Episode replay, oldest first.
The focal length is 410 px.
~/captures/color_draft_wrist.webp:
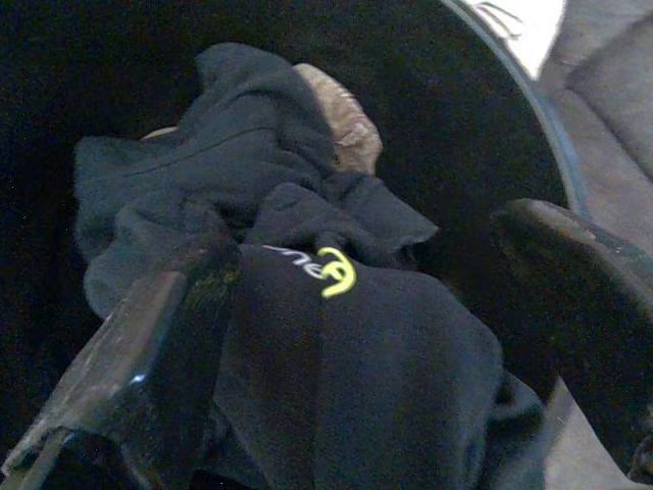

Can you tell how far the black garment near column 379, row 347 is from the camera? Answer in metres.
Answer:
0.105 m from the camera.
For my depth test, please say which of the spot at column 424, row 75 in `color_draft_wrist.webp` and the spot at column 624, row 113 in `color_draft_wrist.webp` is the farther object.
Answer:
The spot at column 624, row 113 in `color_draft_wrist.webp` is further.
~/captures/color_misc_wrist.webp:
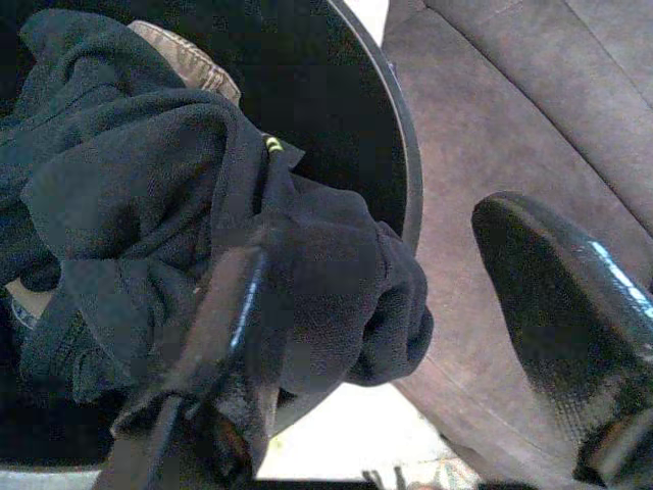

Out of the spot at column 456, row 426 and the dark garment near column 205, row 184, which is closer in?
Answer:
Going with the dark garment near column 205, row 184.
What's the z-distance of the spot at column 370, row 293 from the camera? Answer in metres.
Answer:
Close to 0.123 m.
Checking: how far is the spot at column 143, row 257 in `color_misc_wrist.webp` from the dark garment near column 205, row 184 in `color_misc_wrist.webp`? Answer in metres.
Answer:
0.037 m
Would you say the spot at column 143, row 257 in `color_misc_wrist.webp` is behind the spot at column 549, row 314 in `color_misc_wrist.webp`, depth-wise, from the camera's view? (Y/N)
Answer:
Y.
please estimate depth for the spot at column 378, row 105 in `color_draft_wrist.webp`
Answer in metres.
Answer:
Somewhere near 0.278 m.
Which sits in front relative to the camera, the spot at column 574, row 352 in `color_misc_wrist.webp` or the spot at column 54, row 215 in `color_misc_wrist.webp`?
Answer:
It looks like the spot at column 574, row 352 in `color_misc_wrist.webp` is nearer.
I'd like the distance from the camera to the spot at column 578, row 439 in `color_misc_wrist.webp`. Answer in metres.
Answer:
About 0.065 m.
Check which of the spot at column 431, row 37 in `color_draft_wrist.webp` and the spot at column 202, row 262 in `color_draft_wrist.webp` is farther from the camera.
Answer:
the spot at column 431, row 37 in `color_draft_wrist.webp`
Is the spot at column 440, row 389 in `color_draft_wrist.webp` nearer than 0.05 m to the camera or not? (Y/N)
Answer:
N.
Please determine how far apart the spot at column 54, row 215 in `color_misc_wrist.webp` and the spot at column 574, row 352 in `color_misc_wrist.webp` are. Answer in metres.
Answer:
0.168 m or so.
